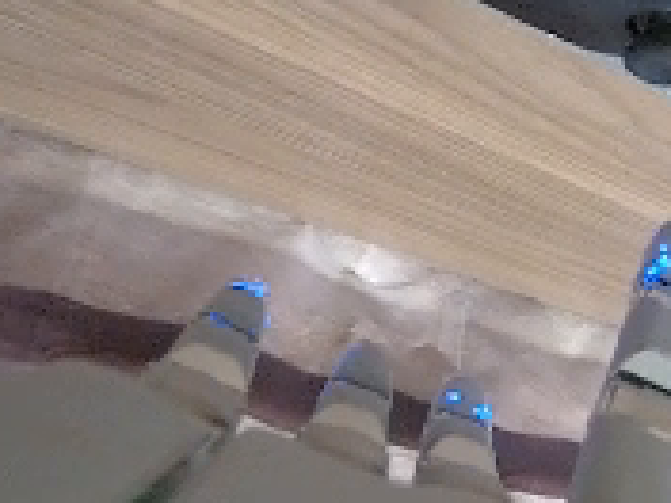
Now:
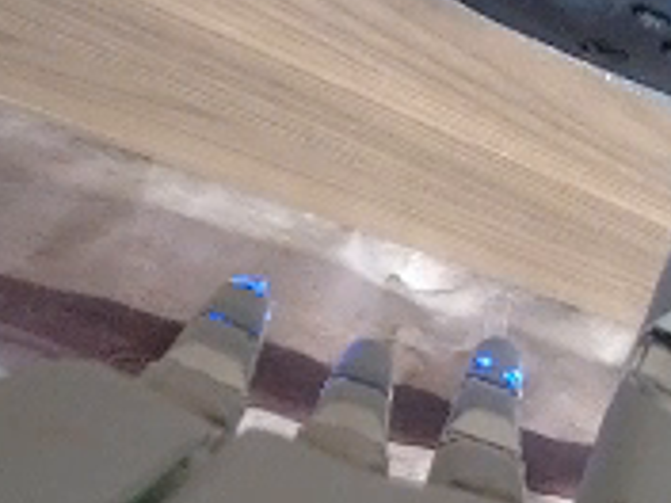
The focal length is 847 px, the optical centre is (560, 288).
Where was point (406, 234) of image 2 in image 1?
[360, 226]
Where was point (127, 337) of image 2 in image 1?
[69, 331]
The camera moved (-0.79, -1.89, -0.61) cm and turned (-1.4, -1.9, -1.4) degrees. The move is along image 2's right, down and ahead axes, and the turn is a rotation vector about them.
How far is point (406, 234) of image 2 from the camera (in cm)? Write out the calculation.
In image 1: (360, 226)
Lens distortion: small
Without the rotation = (360, 226) rotated by (1.4, 1.9, 1.4) degrees = (391, 201)
Parallax in y = 201 - 234 = -33 px
Pixels from centre = 201 - 288 = -87 px
Depth = (focal length * move down - pixels from centre * move ahead) / parallax = (847 * (-1.89) - (-87) * (-0.61)) / (-33) = (-1600.83 - 53.07) / (-33) = -1653.9 / (-33) = 50.1 cm
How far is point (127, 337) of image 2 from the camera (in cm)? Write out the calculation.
In image 1: (69, 331)
Lens distortion: small
Without the rotation = (69, 331) rotated by (1.4, 1.9, 1.4) degrees = (106, 298)
Parallax in y = 298 - 337 = -39 px
Pixels from centre = 298 - 288 = 10 px
Depth = (focal length * move down - pixels from centre * move ahead) / parallax = (847 * (-1.89) - 10 * (-0.61)) / (-39) = (-1600.83 - (-6.1)) / (-39) = -1594.73 / (-39) = 40.9 cm
